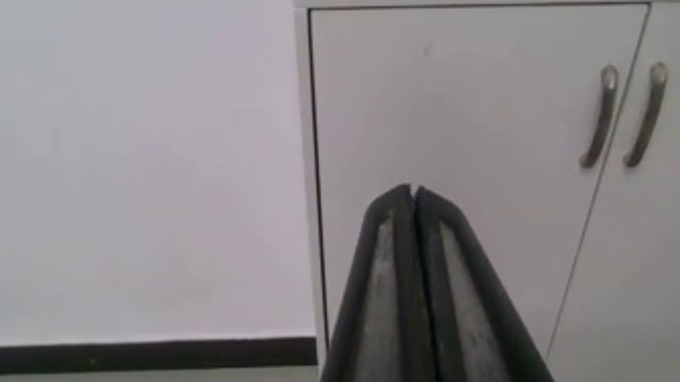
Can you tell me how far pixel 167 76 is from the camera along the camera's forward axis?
0.796 m

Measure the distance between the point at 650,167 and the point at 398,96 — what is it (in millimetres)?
233

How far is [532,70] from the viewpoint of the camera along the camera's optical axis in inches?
19.44

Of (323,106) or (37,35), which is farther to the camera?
(37,35)

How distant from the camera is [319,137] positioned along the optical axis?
511mm

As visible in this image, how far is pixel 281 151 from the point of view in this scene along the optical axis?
86.2 cm

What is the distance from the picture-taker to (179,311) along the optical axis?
1039mm

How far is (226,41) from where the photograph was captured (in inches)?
30.33

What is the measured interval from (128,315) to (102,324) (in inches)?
1.85

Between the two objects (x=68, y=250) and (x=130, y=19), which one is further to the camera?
(x=68, y=250)

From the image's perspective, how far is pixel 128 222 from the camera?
92.7cm

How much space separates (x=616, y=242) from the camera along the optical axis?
2.006 ft

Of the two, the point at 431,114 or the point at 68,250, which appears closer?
the point at 431,114

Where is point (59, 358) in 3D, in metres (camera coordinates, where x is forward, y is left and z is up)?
(1.085, 0.458, -0.275)

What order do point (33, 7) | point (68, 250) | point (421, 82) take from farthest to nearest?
1. point (68, 250)
2. point (33, 7)
3. point (421, 82)

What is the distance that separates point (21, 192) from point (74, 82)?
0.632 feet

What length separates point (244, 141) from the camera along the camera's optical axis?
85.2 centimetres

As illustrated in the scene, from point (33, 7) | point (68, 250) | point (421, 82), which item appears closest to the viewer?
point (421, 82)

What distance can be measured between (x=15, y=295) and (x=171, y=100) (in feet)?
1.432

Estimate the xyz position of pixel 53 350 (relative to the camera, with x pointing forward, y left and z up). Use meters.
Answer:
(1.076, 0.463, -0.259)

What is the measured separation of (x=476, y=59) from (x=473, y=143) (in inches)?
2.88

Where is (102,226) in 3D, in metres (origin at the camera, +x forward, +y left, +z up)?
(0.931, 0.328, -0.050)

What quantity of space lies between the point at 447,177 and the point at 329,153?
10.1 centimetres
